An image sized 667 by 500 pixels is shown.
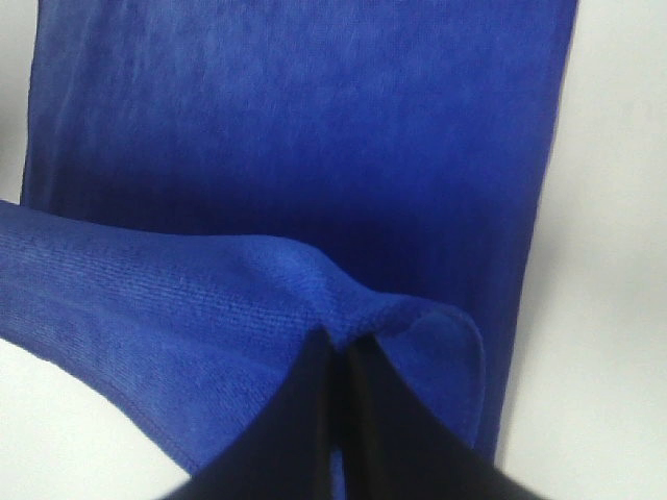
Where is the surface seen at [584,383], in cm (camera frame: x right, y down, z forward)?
(9.4, 5.7, 19.8)

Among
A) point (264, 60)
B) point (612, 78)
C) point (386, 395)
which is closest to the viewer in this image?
point (386, 395)

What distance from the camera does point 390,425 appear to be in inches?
3.08

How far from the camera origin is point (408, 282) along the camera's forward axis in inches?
8.64

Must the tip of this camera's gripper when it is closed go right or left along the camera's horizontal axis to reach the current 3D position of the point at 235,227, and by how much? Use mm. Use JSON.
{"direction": "left", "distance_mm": 49}

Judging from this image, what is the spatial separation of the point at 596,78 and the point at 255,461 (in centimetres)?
17.8

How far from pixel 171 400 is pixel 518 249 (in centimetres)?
13.7

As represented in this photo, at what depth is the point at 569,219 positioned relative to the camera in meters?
0.20

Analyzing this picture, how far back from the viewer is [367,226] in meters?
0.23

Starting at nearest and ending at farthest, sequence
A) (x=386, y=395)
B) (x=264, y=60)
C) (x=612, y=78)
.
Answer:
(x=386, y=395), (x=612, y=78), (x=264, y=60)

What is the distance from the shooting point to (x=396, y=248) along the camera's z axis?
0.724 feet

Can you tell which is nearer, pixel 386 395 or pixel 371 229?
pixel 386 395

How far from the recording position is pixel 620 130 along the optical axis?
18.4cm

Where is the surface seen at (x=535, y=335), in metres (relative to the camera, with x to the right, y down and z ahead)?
(0.079, 0.041, 0.205)

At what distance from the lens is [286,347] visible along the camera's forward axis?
0.435ft

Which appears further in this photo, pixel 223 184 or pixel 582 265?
pixel 223 184

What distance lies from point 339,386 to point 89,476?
312 millimetres

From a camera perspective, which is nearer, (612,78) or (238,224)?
(612,78)

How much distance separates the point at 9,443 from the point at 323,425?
1.312 feet

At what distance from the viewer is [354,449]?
0.305ft

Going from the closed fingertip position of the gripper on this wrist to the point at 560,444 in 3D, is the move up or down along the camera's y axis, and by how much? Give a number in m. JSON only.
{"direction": "down", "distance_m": 0.051}

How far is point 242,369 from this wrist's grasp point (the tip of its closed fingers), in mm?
38

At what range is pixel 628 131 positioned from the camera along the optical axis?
18.3 cm

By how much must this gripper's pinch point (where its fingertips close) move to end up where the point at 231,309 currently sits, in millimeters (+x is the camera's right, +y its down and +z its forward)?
(-28, -10, 20)

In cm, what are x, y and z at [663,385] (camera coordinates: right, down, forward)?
(11.6, 5.4, 18.5)

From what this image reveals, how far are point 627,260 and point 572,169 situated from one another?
0.124ft

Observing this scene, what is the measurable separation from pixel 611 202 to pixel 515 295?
48mm
